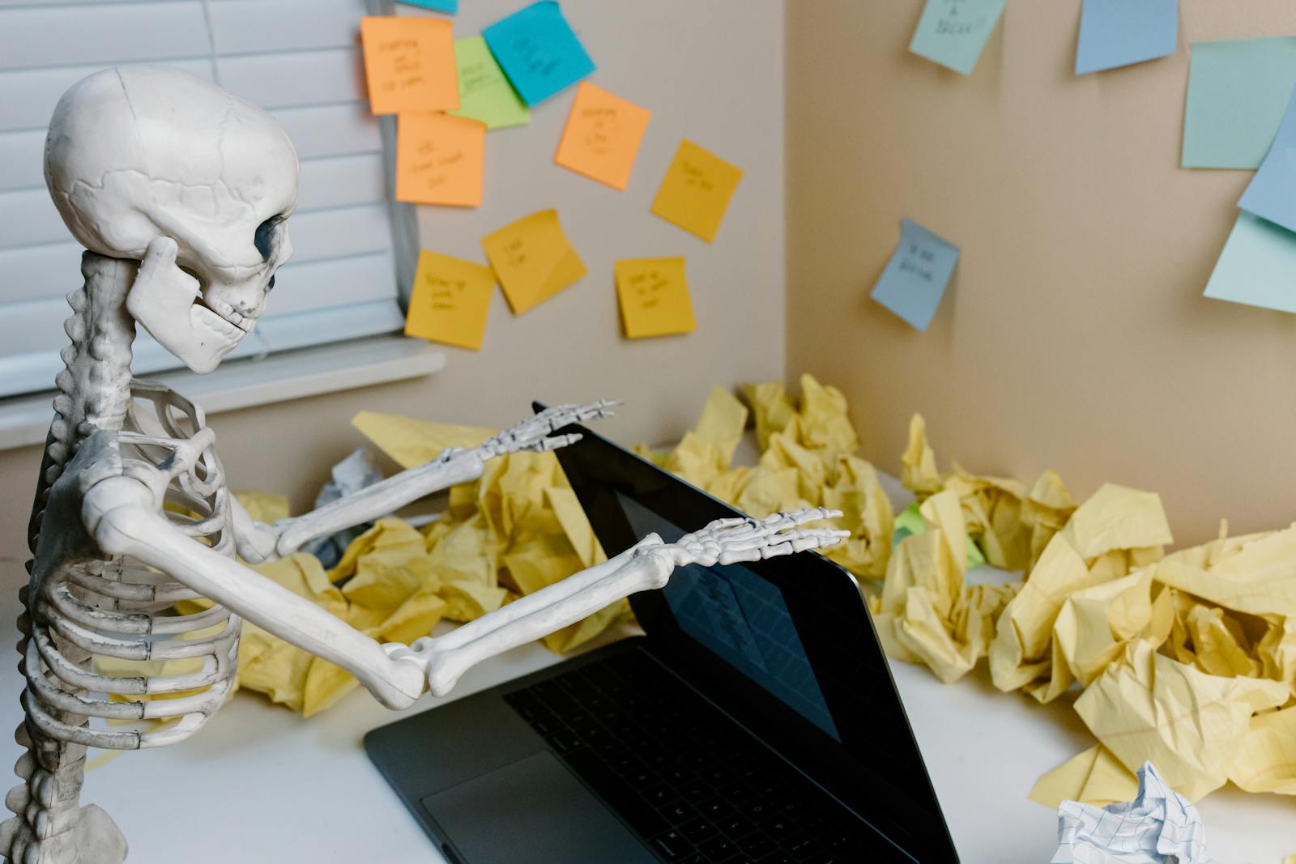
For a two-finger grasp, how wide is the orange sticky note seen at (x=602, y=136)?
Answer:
0.07 m.
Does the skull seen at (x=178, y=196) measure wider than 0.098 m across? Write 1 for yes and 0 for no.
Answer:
1
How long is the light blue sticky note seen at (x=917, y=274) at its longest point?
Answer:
0.08 m.
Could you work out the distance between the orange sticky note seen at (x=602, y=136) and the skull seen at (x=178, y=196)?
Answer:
0.64 m.
